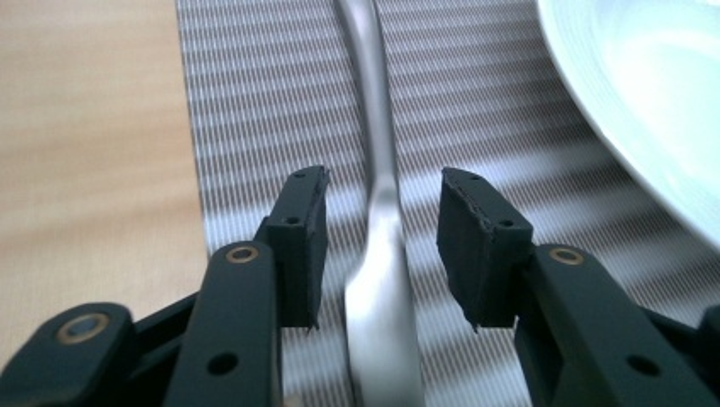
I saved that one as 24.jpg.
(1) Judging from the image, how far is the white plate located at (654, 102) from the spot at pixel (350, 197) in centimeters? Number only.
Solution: 14.1
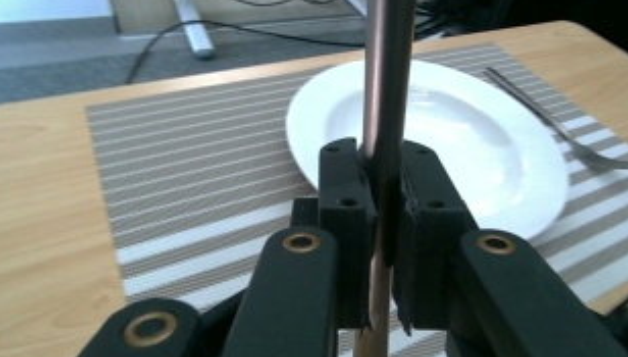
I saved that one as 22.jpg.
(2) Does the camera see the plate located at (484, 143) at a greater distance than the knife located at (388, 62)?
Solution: Yes
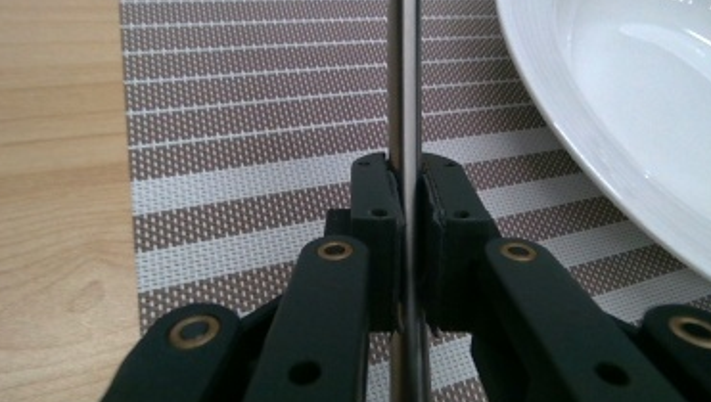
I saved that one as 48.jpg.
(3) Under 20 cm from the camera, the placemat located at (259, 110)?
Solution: Yes
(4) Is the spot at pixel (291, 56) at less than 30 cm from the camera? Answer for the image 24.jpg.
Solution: Yes
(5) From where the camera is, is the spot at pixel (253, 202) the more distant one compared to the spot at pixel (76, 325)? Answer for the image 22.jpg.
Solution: Yes
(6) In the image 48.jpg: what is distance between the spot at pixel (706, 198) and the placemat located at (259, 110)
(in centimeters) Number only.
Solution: 17.5
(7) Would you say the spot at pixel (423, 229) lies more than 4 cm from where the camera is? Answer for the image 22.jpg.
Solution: Yes
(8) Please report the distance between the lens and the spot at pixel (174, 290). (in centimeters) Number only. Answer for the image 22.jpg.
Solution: 25.9
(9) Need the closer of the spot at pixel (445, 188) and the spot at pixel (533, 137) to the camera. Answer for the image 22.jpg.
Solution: spot at pixel (445, 188)
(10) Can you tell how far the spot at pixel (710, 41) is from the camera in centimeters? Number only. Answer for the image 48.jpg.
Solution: 19.8
